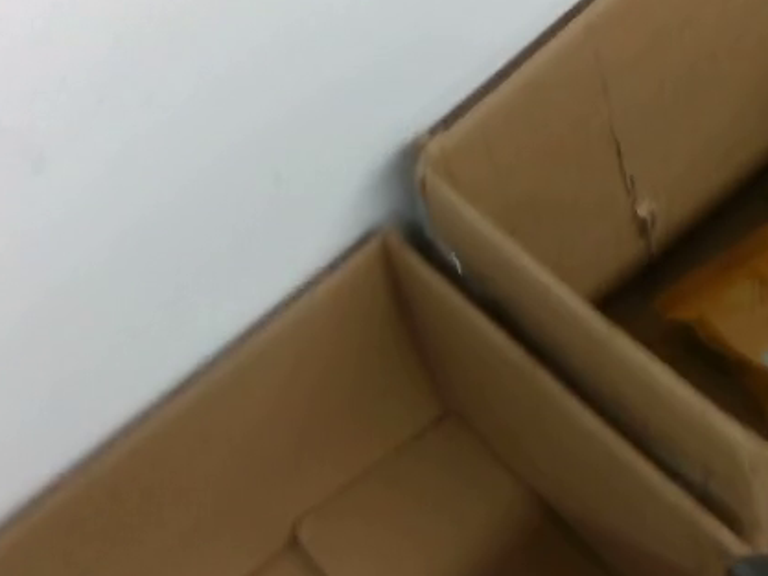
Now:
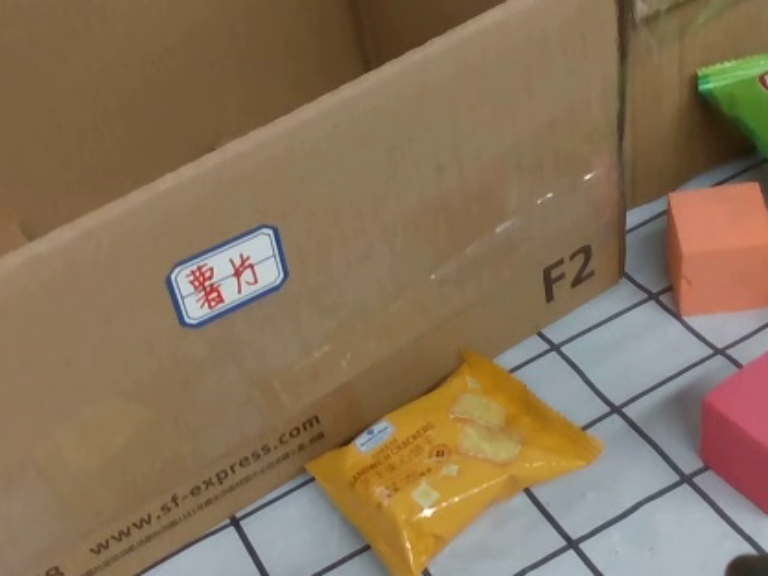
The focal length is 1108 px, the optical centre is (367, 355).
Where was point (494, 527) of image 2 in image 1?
out of view
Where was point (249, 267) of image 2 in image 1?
out of view
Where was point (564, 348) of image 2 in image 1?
out of view
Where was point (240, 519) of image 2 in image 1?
out of view
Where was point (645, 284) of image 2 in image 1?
out of view
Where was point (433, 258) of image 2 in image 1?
out of view
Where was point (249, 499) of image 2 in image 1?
out of view
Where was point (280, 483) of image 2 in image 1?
out of view
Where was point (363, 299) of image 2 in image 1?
out of view
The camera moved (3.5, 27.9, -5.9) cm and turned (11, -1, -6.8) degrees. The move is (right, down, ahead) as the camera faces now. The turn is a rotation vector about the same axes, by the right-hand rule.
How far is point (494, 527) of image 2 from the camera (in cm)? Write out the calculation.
In image 1: out of view, so can't triangulate
Depth ≈ 38.8 cm
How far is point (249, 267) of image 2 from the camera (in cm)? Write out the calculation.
In image 1: out of view, so can't triangulate
Depth ≈ 34.0 cm
